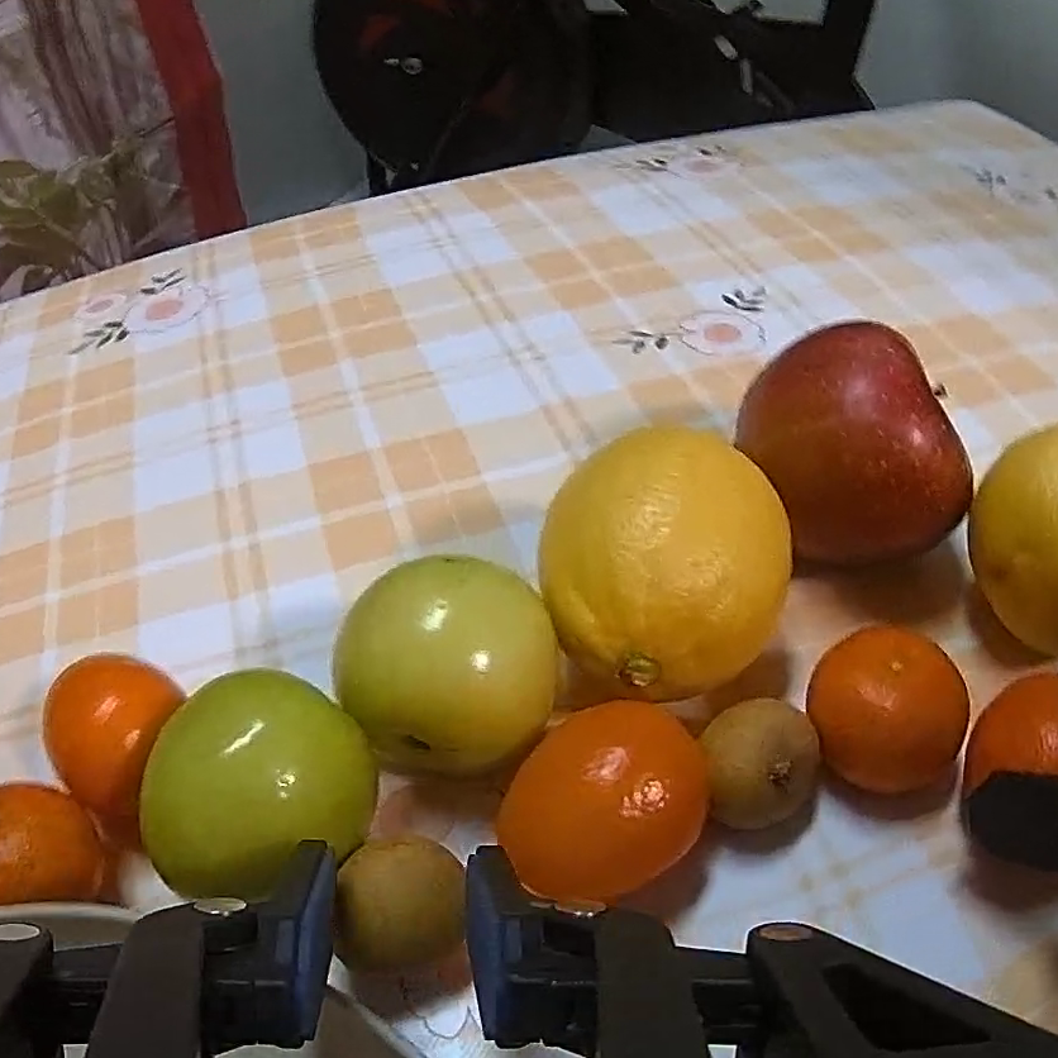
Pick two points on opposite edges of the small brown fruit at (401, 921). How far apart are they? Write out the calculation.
Real size: about 2.6 cm
Edge pixels: (401, 835), (401, 972)
Apparent size = 972 - 835 = 137 px
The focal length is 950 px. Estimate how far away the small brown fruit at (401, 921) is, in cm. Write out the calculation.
Distance from the camera = focal length * real size / apparent size = 950 * 2.6 / 137 = 18.0 cm
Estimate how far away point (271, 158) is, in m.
1.421
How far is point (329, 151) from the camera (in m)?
1.489
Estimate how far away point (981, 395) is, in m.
0.267
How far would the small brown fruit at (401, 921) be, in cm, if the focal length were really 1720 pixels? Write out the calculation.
Distance from the camera = focal length * real size / apparent size = 1720 * 2.6 / 137 = 32.6 cm
